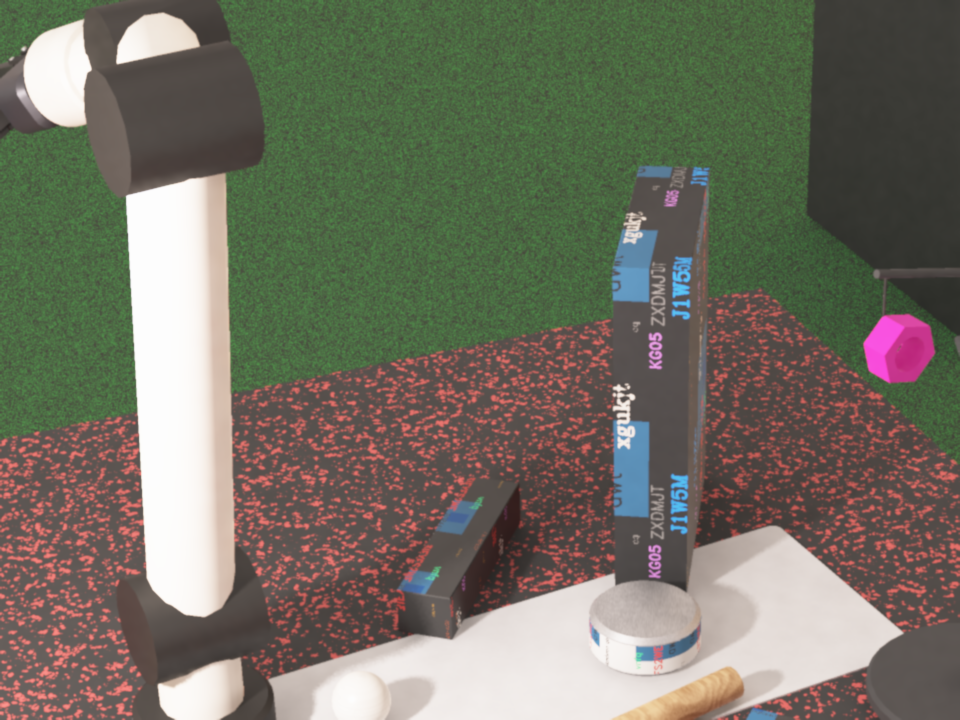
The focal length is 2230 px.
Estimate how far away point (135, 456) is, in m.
2.000
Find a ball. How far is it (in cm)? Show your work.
Location: (361, 697)
Opposite edges: (333, 695), (390, 695)
Size in the image = 390 - 333 = 57 px
Real size: about 4.1 cm
Distance from the camera = focal length * real size / size in the image = 2230 * 4.1 / 57 = 160.4 cm
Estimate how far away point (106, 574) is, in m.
1.831
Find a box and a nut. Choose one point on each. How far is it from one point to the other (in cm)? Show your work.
Box: at (660, 374), depth: about 167.8 cm
Nut: at (908, 353), depth: about 144.9 cm
Offset across the image: about 14.3 cm
Depth offset = 167.8 - 144.9 = 22.9 cm
Straight-line distance = sqrt(offset across the image^2 + depth offset^2) = sqrt(14.3^2 + 22.9^2) = 27.0 cm
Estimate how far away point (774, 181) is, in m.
3.994
